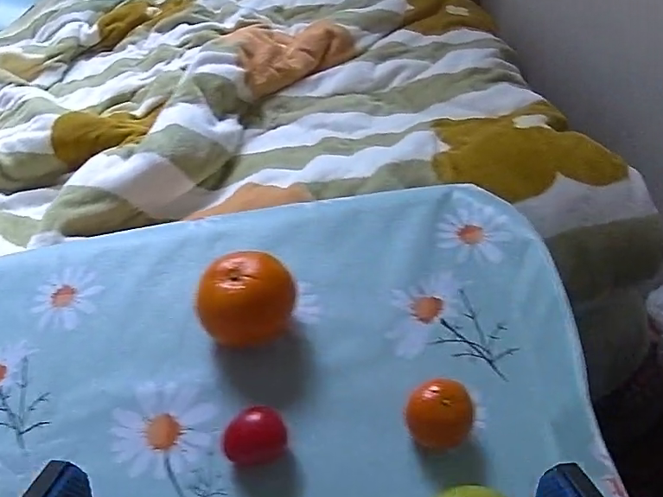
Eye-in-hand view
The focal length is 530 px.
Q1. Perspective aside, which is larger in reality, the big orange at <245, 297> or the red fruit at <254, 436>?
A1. the big orange

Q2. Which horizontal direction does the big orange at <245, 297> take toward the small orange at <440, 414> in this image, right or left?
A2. right

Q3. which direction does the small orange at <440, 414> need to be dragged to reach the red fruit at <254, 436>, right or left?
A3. left

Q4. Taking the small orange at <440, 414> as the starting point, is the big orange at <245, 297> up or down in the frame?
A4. up

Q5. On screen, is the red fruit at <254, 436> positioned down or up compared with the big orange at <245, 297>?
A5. down

